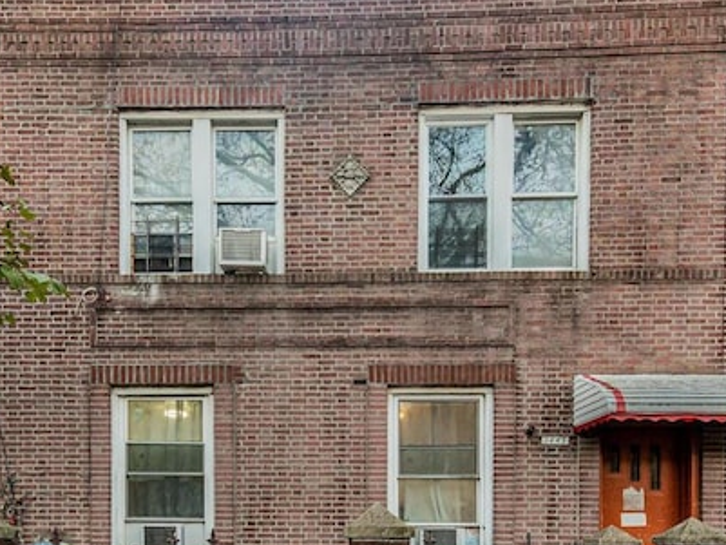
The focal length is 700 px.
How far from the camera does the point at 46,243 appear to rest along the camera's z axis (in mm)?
7447

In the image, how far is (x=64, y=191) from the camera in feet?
24.7

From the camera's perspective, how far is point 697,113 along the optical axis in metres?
7.96

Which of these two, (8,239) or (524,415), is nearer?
(8,239)

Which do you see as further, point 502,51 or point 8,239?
point 502,51

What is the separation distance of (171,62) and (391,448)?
4813 millimetres

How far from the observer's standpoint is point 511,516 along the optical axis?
291 inches

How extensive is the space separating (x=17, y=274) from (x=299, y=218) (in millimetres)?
3423

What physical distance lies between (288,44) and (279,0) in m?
0.49

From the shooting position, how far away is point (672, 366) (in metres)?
7.67

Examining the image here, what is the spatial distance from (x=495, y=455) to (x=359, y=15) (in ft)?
16.2

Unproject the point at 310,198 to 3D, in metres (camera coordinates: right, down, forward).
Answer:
(-0.59, -0.80, 7.75)

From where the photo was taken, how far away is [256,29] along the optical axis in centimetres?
785

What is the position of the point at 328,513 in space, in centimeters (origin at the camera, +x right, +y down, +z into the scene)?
(-37, 255, 727)

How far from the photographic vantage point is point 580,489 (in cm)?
742

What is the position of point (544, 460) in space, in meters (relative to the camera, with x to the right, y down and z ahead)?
(1.89, 1.99, 7.47)

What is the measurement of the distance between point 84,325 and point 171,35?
10.8ft

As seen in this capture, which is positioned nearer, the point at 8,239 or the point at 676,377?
the point at 8,239

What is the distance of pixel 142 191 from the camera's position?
306 inches

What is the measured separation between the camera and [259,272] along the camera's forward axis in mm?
7564

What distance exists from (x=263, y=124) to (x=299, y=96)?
492 millimetres
